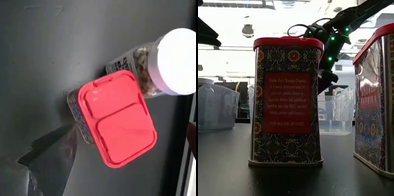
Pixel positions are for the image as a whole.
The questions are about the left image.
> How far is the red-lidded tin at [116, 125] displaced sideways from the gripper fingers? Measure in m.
Should be 0.014 meters to the left.
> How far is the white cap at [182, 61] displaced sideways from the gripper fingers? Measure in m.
Should be 0.030 meters to the right.
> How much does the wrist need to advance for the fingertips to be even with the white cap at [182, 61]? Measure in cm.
I'd say 2.4 centimeters.
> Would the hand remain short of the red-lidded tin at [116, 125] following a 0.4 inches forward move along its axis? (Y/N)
Y
